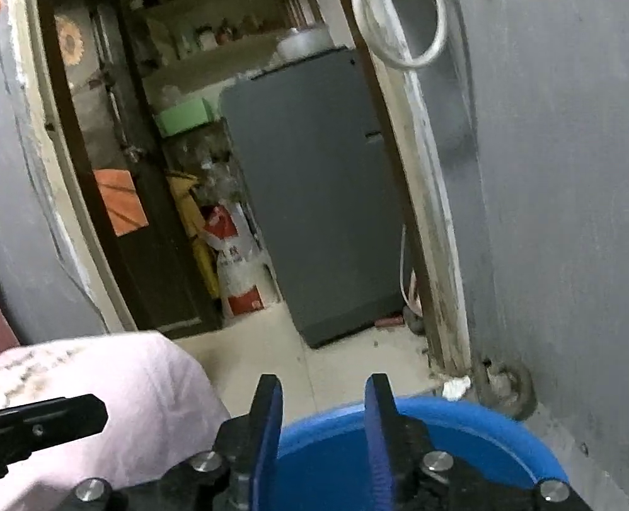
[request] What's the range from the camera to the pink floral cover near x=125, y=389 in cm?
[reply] About 27.4 cm from the camera.
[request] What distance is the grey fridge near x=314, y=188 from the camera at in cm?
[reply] Approximately 108.2 cm.
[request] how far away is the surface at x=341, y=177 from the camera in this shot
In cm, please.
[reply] Approximately 108.7 cm.
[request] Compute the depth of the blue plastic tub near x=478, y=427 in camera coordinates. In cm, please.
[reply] Somewhere near 25.0 cm.
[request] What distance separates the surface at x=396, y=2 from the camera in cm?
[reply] Maybe 61.9 cm.
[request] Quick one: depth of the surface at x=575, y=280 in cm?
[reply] I'd estimate 51.8 cm.
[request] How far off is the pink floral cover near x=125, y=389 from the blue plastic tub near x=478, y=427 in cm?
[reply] The distance is about 27.9 cm.
